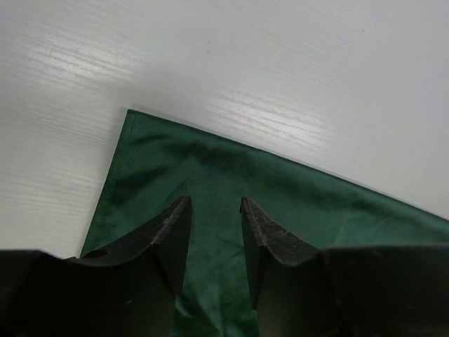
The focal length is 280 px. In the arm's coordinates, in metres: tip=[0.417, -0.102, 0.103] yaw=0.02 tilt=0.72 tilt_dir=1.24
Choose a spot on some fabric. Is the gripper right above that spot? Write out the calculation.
Fabric: pixel (165, 161)
Where the gripper would land: (189, 169)
Error right in the picture ≈ -0.019 m
Error up in the picture ≈ 0.008 m
Picture right, in the arm's axes = (cos(yaw), sin(yaw)) = (cos(0.02), sin(0.02)) = (1.000, 0.020)
Picture up, in the arm's axes = (-sin(yaw), cos(yaw)) = (-0.020, 1.000)
Move = error right · picture right + error up · picture up = -0.019 · (1.000, 0.020) + 0.008 · (-0.020, 1.000) = (-0.019, 0.008) m
Target = tip + move = (0.417, -0.102) + (-0.019, 0.008) = (0.398, -0.094) m
Length of the move = √((-0.019)² + 0.008²) = 0.021 m
Lined up (within 0.02 m)? 0.021 ≥ 0.02, so no
